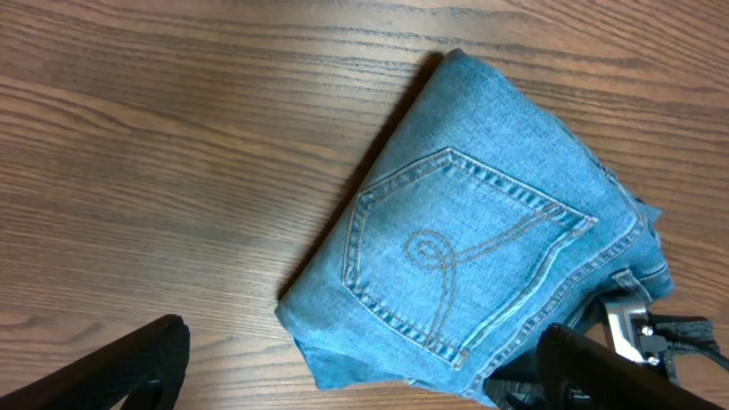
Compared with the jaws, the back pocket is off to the right.
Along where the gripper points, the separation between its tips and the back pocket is 5.1 inches.
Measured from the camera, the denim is 9.2 inches away.
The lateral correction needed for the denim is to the right.
